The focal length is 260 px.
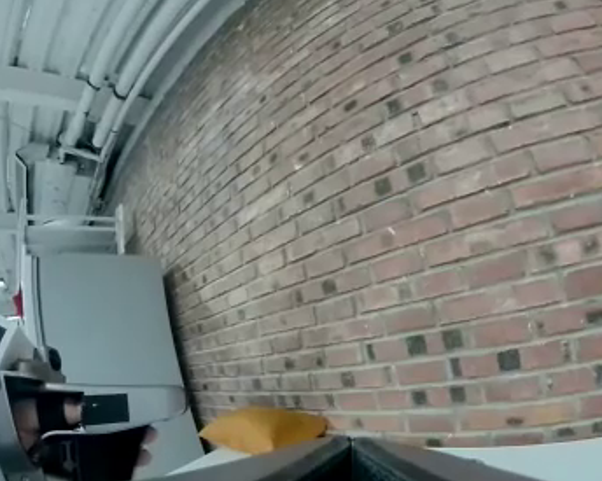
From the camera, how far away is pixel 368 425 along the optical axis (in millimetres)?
520

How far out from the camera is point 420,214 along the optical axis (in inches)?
20.48

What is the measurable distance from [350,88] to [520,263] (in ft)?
1.915

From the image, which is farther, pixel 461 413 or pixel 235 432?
pixel 235 432

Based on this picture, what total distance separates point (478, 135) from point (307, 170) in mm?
423

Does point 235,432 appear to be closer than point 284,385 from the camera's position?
Yes

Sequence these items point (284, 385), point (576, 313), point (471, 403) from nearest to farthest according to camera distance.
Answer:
point (576, 313) < point (471, 403) < point (284, 385)

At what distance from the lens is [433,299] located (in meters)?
0.477

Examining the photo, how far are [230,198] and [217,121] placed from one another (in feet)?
1.203

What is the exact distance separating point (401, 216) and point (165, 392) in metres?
0.520

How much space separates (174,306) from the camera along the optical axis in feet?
3.920

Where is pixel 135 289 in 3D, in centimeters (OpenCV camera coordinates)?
(-68.1, 16.8, 101.9)

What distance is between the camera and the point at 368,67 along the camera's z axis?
0.653 m

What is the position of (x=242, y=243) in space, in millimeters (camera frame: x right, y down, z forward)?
(-190, 9, 881)

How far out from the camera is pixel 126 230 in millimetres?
1764

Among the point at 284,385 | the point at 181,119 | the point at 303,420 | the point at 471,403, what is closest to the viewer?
the point at 471,403

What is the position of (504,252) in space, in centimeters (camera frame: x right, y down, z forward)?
(36.8, 0.4, 40.3)

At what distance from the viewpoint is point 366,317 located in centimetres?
56.7

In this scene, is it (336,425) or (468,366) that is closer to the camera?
(468,366)

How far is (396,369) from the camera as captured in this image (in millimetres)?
501

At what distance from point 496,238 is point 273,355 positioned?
662 millimetres

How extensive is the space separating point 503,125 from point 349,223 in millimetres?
389

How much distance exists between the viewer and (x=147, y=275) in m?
1.083
